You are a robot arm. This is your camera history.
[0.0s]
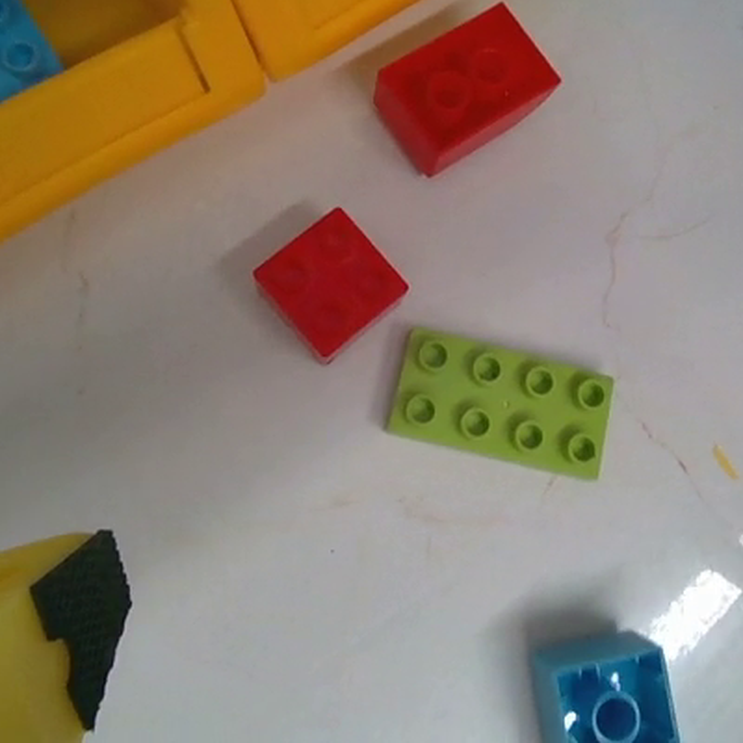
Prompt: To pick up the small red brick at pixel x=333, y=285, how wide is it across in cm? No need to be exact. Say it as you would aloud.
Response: three centimetres

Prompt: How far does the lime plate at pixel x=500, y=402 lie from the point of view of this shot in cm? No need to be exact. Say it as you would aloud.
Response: twenty-one centimetres

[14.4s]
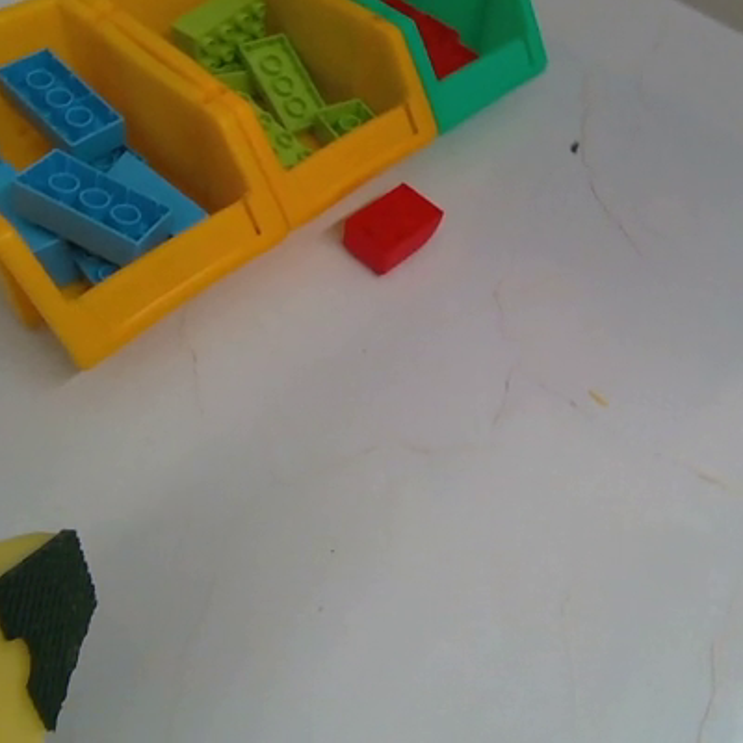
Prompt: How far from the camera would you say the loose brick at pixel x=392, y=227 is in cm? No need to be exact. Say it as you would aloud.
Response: forty centimetres

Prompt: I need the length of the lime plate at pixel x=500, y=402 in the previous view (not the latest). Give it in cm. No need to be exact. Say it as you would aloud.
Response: six centimetres

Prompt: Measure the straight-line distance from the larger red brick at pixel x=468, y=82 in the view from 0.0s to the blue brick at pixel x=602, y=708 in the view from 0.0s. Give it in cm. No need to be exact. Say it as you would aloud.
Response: eighteen centimetres

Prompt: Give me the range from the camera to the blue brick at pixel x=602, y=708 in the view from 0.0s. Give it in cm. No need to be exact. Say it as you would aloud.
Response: nineteen centimetres

